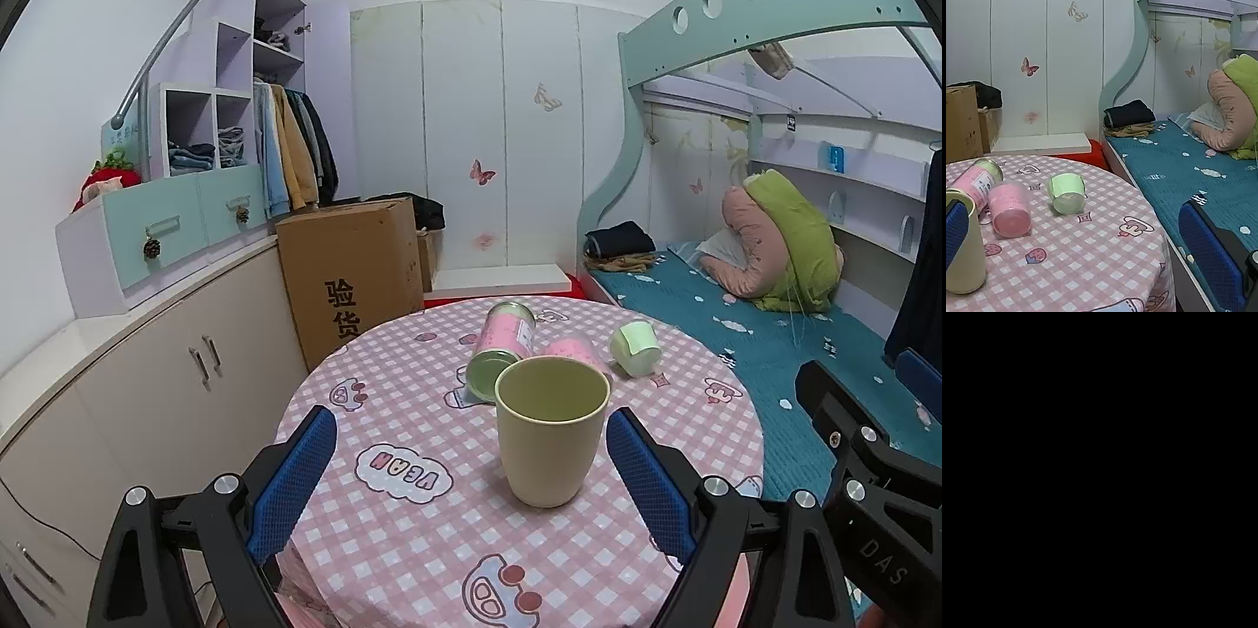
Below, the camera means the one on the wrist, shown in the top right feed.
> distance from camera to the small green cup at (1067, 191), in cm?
Somewhere near 39.6cm.
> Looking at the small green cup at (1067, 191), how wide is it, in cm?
Just about 5.3cm.
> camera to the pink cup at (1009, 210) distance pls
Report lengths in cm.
It's 34.2cm away.
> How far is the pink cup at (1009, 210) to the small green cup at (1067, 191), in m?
The distance is about 0.095m.
